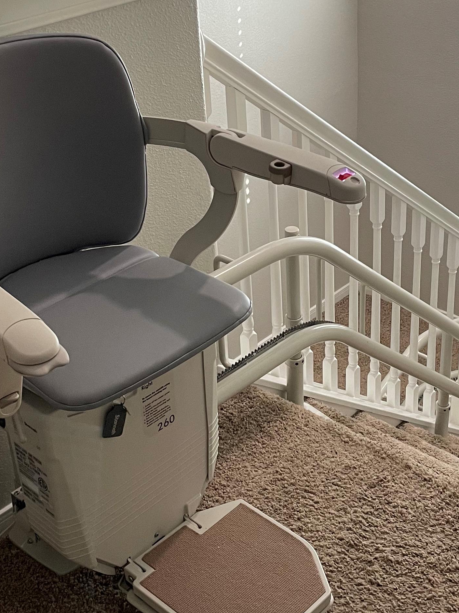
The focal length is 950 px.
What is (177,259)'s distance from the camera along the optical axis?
6.31ft

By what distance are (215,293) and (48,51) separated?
1.63 feet

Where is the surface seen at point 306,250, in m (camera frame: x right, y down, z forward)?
(0.18, -0.13, 2.21)

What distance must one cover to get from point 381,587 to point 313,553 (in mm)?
152

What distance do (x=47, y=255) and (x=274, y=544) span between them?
711mm

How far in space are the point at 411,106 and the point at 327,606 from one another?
3.32m

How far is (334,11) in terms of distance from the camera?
14.7 feet

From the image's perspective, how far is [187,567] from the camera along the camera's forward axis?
1.84 metres

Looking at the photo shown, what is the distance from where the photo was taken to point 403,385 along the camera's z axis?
376cm

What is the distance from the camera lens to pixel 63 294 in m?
1.67

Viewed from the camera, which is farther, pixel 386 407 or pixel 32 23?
pixel 386 407

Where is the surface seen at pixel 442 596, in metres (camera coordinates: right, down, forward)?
(0.41, 0.56, 1.85)

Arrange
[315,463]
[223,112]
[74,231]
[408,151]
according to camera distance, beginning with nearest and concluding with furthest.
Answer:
[74,231] < [315,463] < [223,112] < [408,151]

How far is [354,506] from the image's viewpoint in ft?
6.78

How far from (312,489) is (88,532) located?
0.58 meters

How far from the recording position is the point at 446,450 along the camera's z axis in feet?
9.64

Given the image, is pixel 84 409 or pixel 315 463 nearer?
pixel 84 409

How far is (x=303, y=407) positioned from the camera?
8.10ft

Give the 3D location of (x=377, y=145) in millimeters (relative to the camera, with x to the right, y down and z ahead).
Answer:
(767, -830, 4856)

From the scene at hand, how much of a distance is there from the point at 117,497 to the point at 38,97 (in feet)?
2.33

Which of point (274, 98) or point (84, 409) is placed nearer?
point (84, 409)

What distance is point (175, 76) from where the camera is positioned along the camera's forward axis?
2.12 metres

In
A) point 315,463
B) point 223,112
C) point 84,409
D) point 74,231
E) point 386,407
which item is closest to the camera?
point 84,409
